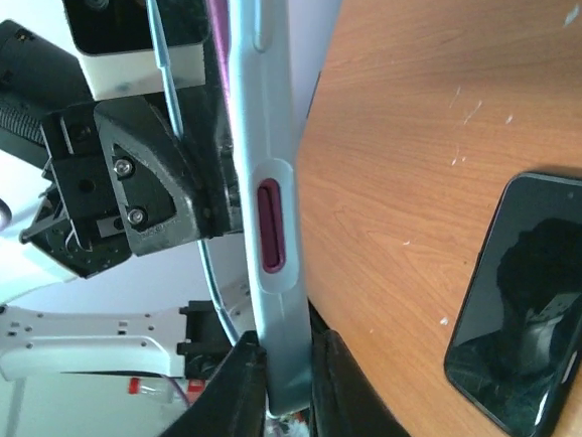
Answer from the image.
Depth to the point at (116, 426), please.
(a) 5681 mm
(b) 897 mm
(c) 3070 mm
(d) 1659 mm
(b) 897 mm
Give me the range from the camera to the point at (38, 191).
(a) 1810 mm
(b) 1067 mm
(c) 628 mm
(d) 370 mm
(c) 628 mm
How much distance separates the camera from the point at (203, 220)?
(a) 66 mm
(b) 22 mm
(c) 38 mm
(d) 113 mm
(d) 113 mm
